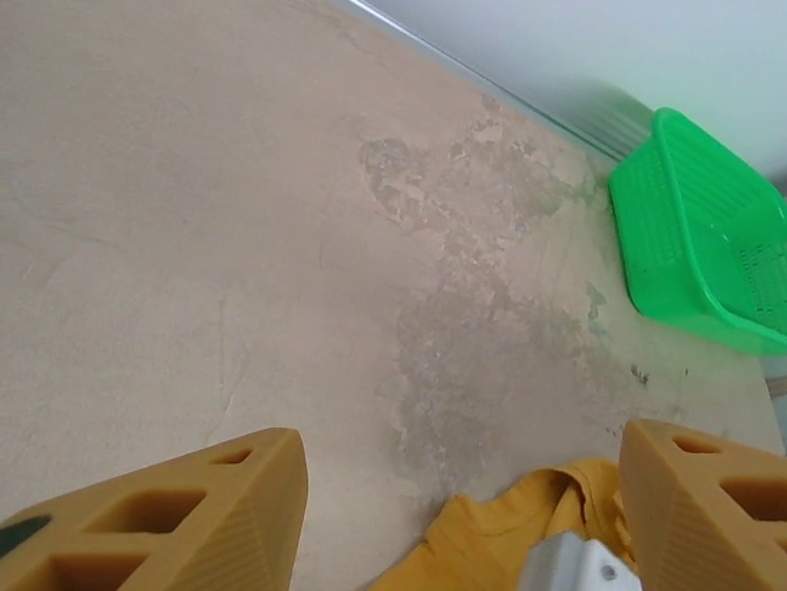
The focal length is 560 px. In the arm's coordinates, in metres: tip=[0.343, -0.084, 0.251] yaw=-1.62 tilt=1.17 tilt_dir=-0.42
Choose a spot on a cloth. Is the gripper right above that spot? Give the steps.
Cloth: pixel (476, 547)
Spot straight below the gripper: (111, 538)
Offset right in the image ≈ 0.205 m
Offset up in the image ≈ 0.008 m
Image right, in the arm's axes = (cos(yaw), sin(yaw)) = (cos(-1.62), sin(-1.62)) = (-0.049, -0.999)
Image up, in the arm's axes = (-sin(yaw), cos(yaw)) = (0.999, -0.049)
Move = offset right · image right + offset up · image up = 0.205 · (-0.049, -0.999) + 0.008 · (0.999, -0.049) = (-0.002, -0.205) m
Goal = tip + move = (0.343, -0.084) + (-0.002, -0.205) = (0.341, -0.289) m
Distance to move = √((-0.002)² + (-0.205)²) = 0.205 m
Lined up (within 0.02 m)? 0.205 ≥ 0.02, so no
